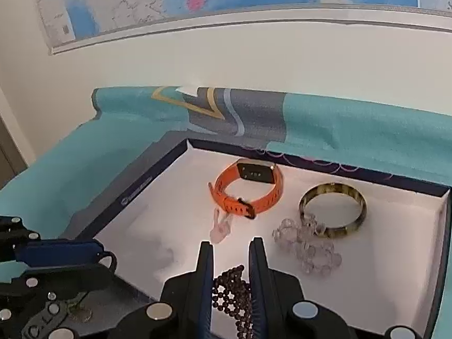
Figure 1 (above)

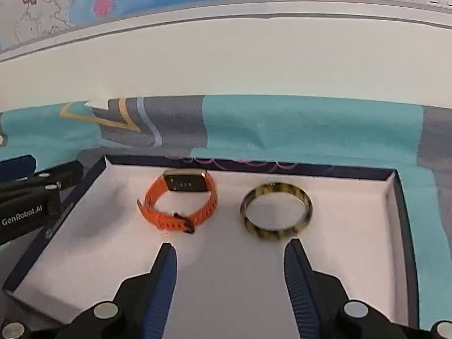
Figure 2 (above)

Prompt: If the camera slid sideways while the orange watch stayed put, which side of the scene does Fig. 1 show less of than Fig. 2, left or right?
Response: Right

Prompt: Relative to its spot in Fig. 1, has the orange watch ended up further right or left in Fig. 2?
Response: Left

